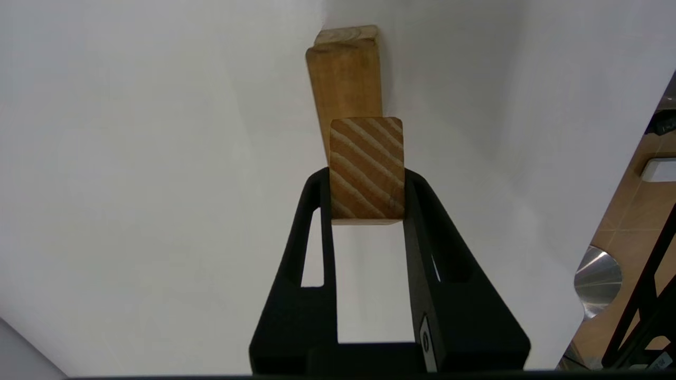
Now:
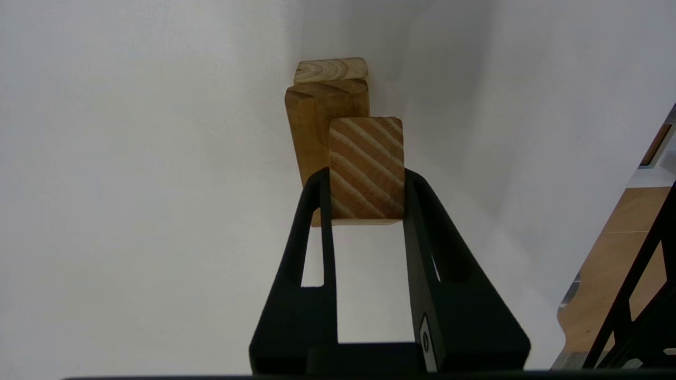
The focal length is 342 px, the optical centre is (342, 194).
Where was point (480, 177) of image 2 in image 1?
[489, 139]
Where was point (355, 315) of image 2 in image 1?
[375, 278]
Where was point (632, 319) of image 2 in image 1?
[657, 294]
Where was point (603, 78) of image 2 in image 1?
[604, 38]
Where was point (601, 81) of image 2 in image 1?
[603, 40]
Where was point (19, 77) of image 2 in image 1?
[96, 54]
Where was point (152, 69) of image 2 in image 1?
[199, 43]
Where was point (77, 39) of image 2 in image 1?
[141, 19]
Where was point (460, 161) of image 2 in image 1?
[469, 123]
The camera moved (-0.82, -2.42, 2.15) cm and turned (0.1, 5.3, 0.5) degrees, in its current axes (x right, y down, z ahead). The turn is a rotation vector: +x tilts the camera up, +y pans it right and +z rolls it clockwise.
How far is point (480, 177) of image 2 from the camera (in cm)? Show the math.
Match in image 1: (489, 139)
Lens distortion: small
Without the rotation = (489, 139) rotated by (-0.1, -5.3, -0.5) degrees = (452, 140)
Parallax in y = 140 - 177 = -37 px
Pixels from centre = 140 - 194 = -54 px
Depth = (focal length * move down - pixels from centre * move ahead) / parallax = (342 * (-2.42) - (-54) * 2.15) / (-37) = (-827.64 - (-116.1)) / (-37) = -711.54 / (-37) = 19.2 cm
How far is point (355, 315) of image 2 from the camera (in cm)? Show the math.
Match in image 1: (375, 278)
Lens distortion: small
Without the rotation = (375, 278) rotated by (-0.1, -5.3, -0.5) degrees = (344, 278)
Parallax in y = 278 - 315 = -37 px
Pixels from centre = 278 - 194 = 84 px
Depth = (focal length * move down - pixels from centre * move ahead) / parallax = (342 * (-2.42) - 84 * 2.15) / (-37) = (-827.64 - 180.6) / (-37) = -1008.24 / (-37) = 27.2 cm
